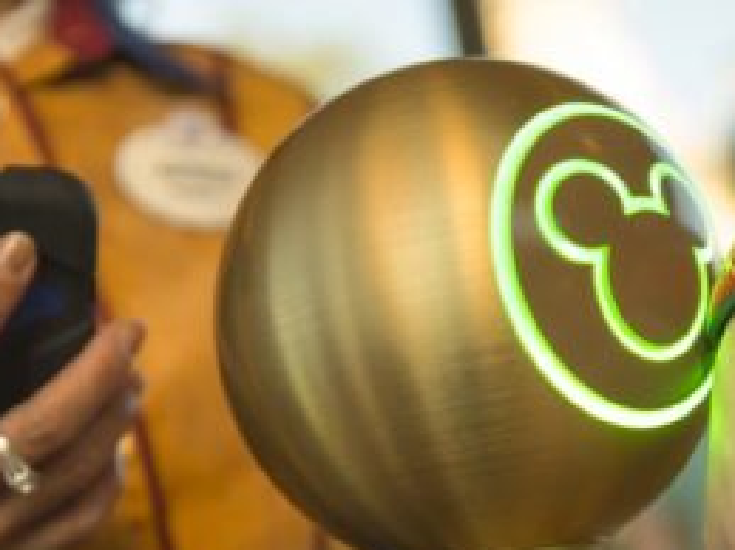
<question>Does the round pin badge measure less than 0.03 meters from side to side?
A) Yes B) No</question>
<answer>B</answer>
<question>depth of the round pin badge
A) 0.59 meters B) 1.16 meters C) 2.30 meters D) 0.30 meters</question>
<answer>B</answer>
